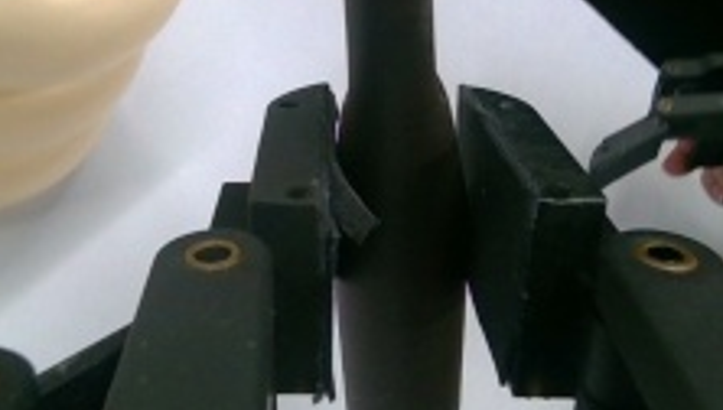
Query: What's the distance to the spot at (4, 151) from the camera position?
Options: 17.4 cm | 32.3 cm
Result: 17.4 cm
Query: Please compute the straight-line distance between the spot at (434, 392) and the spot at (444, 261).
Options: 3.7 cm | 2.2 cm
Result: 2.2 cm
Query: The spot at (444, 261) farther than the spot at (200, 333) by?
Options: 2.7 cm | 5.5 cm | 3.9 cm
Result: 3.9 cm
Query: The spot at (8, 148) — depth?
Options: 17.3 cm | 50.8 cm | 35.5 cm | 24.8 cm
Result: 17.3 cm
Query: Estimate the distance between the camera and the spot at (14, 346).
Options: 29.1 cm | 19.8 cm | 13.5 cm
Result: 19.8 cm
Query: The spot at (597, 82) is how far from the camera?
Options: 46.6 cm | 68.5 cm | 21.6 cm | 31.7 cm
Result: 46.6 cm
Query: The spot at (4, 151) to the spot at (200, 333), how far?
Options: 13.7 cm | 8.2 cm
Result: 13.7 cm
